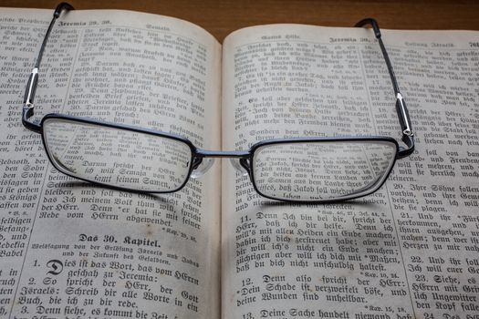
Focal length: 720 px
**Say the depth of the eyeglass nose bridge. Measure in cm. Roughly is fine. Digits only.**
25

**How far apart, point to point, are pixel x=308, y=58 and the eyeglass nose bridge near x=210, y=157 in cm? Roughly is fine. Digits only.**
7

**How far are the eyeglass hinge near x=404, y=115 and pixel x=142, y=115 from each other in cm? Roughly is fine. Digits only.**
10

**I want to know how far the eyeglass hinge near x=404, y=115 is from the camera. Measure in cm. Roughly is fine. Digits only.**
27

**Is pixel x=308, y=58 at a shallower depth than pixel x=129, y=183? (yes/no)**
no

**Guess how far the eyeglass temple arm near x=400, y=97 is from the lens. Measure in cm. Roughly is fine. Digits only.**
27

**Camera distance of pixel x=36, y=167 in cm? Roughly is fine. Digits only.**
25

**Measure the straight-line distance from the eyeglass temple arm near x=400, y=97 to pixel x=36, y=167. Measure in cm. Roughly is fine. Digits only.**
14

